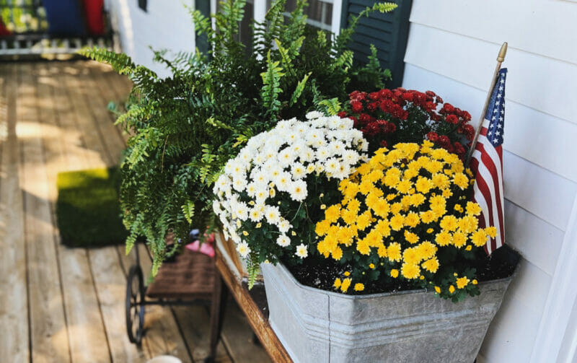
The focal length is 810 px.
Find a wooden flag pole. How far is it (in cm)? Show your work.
Position in the image: (486, 102)
Edges: (466, 166), (506, 42)
Size in the image = sqrt((506 - 466)^2 + (166 - 42)^2) = 130 px
Real size: about 25.4 cm
Depth = focal length * real size / size in the image = 810 * 25.4 / 130 = 158.3 cm
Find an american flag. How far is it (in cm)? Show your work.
Position in the image: (491, 164)
Edges: (488, 252), (501, 69)
Size in the image = sqrt((501 - 488)^2 + (252 - 69)^2) = 183 px
Real size: about 36.5 cm
Depth = focal length * real size / size in the image = 810 * 36.5 / 183 = 161.6 cm
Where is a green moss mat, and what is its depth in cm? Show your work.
Position in the image: (89, 208)
Edges: (85, 170), (94, 246)
Size in the image = sqrt((94 - 85)^2 + (246 - 170)^2) = 77 px
Real size: about 34.5 cm
Depth = focal length * real size / size in the image = 810 * 34.5 / 77 = 362.9 cm
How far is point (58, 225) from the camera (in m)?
3.522
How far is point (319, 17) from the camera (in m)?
2.632
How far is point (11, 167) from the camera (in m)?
4.156
